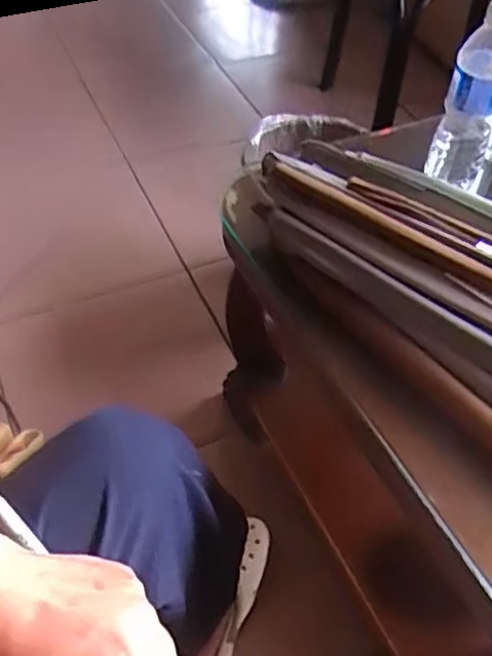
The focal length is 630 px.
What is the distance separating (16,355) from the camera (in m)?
1.440

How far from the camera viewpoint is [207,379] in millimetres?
1452

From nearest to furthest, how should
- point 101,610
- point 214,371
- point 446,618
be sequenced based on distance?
1. point 101,610
2. point 446,618
3. point 214,371

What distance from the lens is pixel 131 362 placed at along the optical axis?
4.729 ft

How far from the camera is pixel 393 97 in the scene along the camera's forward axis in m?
1.503

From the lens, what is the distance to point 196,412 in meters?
1.113

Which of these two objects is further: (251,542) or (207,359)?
(207,359)

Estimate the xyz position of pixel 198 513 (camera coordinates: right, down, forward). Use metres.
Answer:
(-0.041, 0.162, 0.555)

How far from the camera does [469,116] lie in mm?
694

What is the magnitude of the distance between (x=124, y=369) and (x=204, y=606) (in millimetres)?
781

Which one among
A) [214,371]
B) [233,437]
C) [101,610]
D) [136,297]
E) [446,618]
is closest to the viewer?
[101,610]

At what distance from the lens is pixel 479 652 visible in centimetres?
78.0

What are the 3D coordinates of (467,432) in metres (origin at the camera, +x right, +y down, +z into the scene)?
(0.193, 0.091, 0.542)

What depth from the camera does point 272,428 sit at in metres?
1.065

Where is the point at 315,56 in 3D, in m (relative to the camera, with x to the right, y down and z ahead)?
(0.270, -1.049, 2.403)

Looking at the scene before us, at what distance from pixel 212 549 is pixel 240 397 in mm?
466

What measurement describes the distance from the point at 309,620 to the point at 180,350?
2.184 feet

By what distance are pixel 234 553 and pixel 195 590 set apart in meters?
0.066

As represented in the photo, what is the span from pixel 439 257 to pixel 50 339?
102.6cm

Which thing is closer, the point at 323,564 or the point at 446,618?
the point at 446,618

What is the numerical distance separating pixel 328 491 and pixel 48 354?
77.5 cm

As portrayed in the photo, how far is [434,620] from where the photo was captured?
818mm

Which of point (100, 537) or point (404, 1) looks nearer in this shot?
point (100, 537)
